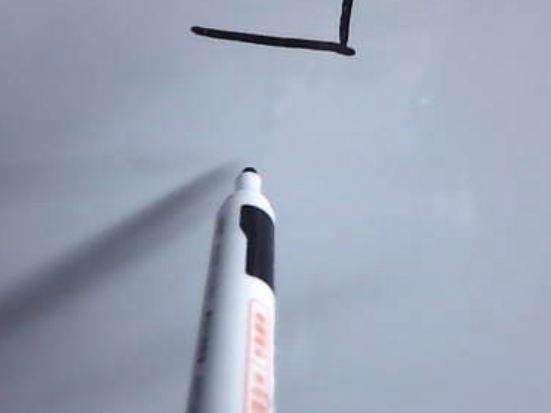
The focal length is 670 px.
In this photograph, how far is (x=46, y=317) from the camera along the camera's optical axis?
9.34 inches

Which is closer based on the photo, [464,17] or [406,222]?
[464,17]

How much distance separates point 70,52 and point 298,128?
0.231 feet

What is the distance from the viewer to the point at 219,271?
13.7 cm

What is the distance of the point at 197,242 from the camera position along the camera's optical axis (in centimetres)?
22.4

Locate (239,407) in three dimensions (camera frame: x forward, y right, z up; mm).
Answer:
(104, -6, -31)

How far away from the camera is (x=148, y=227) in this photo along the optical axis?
8.68 inches

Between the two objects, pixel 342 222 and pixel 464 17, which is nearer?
pixel 464 17

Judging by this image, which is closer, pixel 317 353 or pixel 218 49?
pixel 218 49

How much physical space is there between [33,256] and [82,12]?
84 mm

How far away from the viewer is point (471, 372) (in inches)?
9.65

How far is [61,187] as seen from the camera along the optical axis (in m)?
0.217

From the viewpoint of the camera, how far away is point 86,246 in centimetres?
22.5

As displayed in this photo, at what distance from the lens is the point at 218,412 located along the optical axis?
10.3cm

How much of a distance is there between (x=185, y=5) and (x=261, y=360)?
111mm

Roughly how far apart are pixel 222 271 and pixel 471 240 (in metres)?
0.108

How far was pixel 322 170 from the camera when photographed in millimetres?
209

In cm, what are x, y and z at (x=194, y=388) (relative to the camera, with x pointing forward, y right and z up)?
(11.2, -1.3, -3.0)

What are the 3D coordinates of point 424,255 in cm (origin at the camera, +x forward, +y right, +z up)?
(22.1, 4.9, -1.6)

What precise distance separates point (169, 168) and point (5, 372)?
0.101 metres

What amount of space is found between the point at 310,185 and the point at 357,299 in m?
0.048
